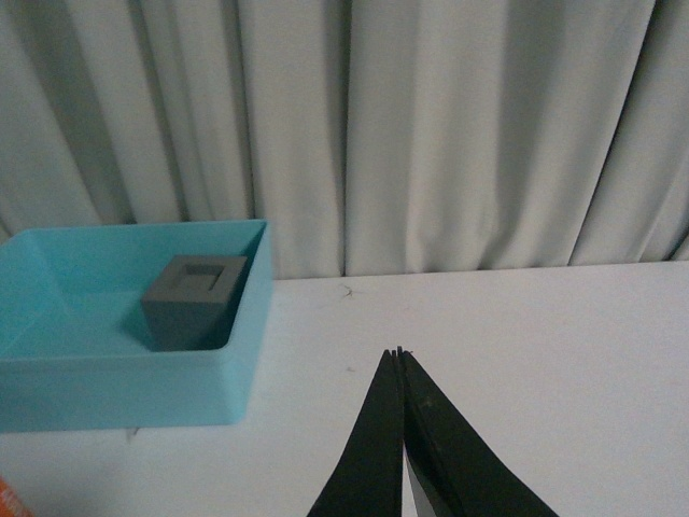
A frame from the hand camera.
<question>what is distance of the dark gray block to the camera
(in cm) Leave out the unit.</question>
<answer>43.0</answer>
